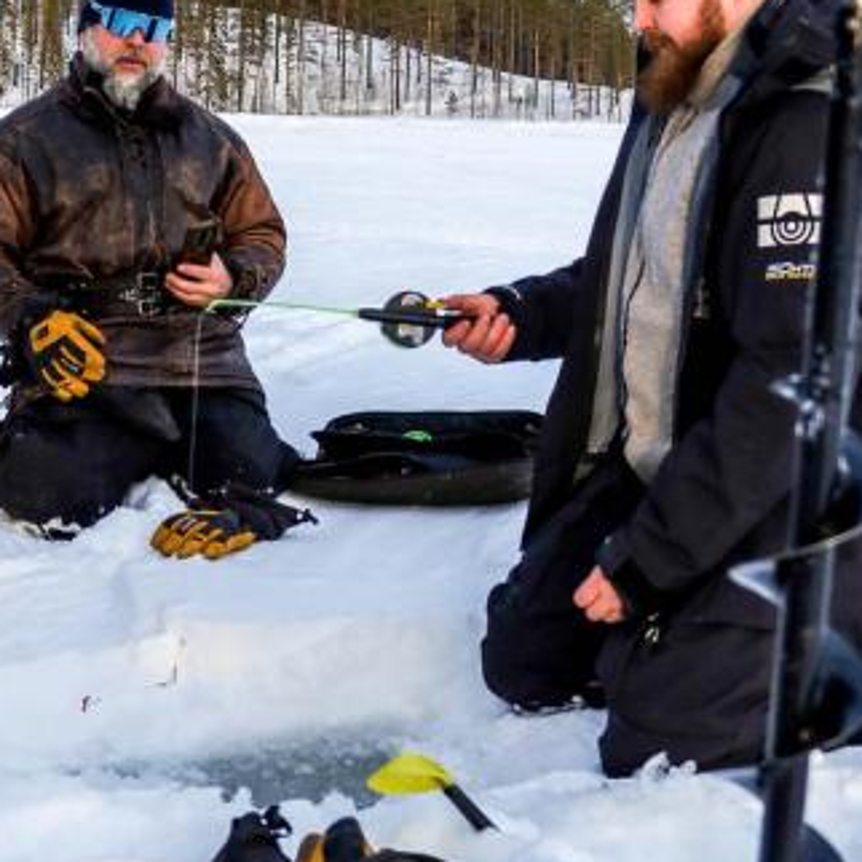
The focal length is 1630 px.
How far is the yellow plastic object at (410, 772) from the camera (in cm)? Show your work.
Edges: (366, 784), (454, 777)
Real size ≈ 15.4 cm
Size in pixels = sqrt((454 - 366)^2 + (784 - 777)^2) = 88 px
Depth = focal length * real size / size in pixels = 1630 * 15.4 / 88 = 285.2 cm
